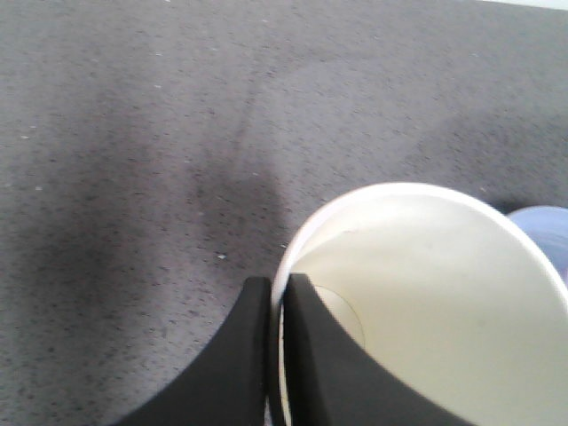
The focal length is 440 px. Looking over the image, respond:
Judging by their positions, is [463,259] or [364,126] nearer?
[463,259]

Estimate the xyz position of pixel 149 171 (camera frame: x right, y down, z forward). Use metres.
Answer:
(-0.095, -0.017, 0.337)

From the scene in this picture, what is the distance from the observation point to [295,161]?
37.3 centimetres

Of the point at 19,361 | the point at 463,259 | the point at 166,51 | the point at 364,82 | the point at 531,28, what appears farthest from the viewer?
the point at 531,28

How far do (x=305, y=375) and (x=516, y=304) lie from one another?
3.67 inches

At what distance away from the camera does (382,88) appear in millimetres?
436

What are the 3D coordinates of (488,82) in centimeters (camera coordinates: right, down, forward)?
(23.3, -12.2, 48.0)

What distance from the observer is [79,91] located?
13.97 inches

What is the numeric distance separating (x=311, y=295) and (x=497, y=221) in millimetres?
66

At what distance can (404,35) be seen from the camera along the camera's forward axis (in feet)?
1.57

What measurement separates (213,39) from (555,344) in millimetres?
367

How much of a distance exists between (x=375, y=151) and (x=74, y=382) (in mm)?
294

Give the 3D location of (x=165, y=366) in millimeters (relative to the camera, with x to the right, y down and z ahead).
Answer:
(-68, 110, 280)

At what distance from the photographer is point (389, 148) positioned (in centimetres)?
40.4

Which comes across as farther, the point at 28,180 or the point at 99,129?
the point at 99,129

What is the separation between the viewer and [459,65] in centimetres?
48.0

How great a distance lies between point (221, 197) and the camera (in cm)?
34.2

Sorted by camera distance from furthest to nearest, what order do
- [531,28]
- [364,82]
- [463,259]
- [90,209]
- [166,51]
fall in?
[531,28]
[364,82]
[166,51]
[90,209]
[463,259]

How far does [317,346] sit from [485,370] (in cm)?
8.8

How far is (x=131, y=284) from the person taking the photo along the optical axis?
0.30 metres

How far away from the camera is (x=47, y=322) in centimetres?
27.7

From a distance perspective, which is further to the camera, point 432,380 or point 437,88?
point 437,88

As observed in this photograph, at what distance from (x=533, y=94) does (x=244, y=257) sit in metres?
0.39
